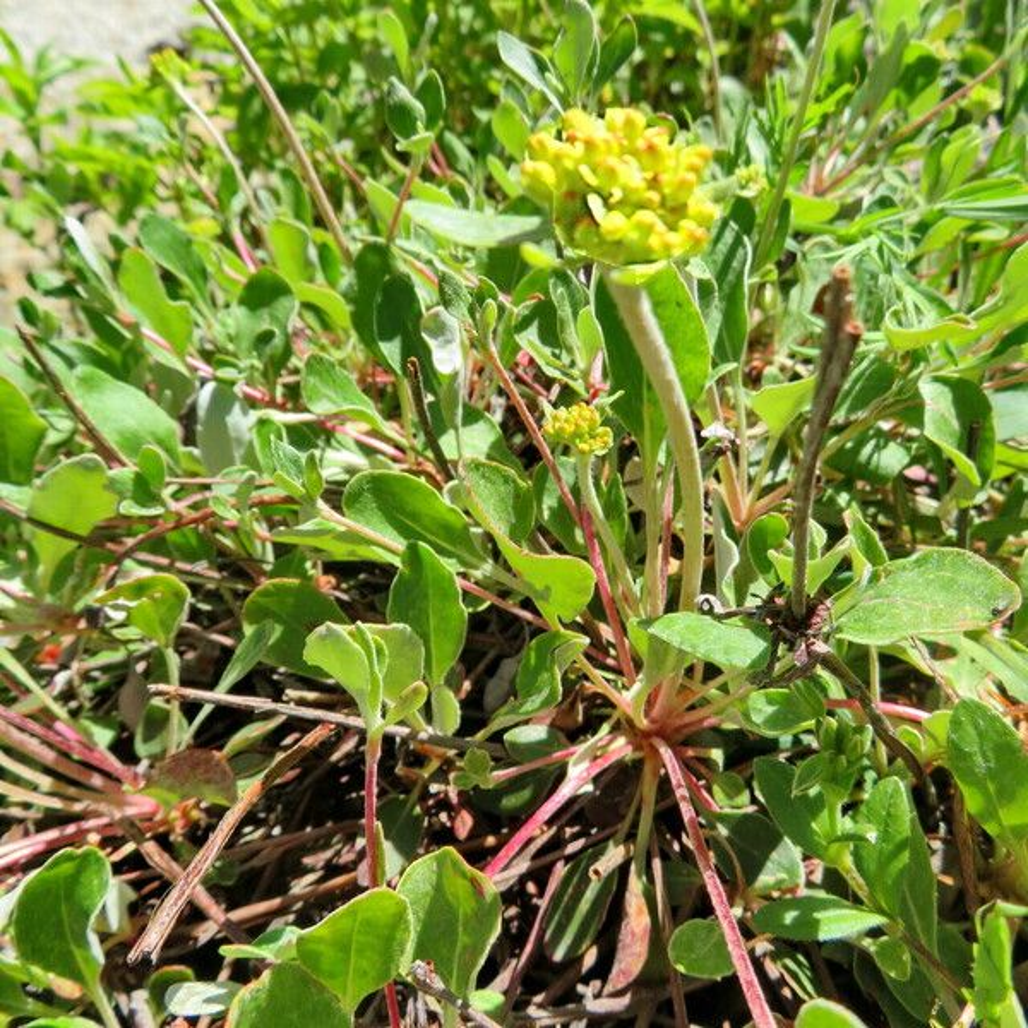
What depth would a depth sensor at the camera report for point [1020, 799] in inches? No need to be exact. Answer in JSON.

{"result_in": 11}

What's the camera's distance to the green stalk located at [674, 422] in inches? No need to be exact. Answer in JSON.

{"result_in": 10}

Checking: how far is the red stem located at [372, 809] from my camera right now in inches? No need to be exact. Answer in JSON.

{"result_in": 11}

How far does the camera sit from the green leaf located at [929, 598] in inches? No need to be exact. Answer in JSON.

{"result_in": 10}

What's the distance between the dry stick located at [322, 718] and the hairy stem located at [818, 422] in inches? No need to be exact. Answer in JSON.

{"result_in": 5}

